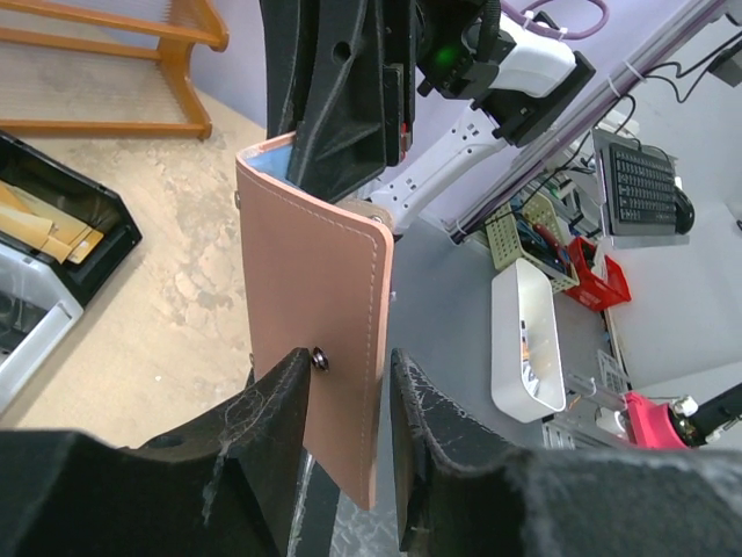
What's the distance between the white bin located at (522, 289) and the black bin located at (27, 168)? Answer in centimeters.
Approximately 83.9 centimeters.

